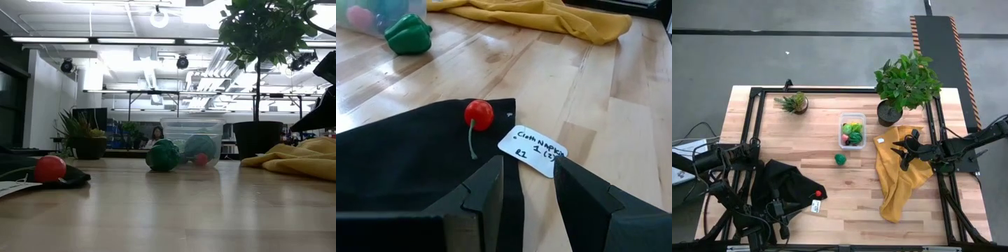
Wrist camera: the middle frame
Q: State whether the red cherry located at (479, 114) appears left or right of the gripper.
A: Left for the red cherry located at (479, 114).
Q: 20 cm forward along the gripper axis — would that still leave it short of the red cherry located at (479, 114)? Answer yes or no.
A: no
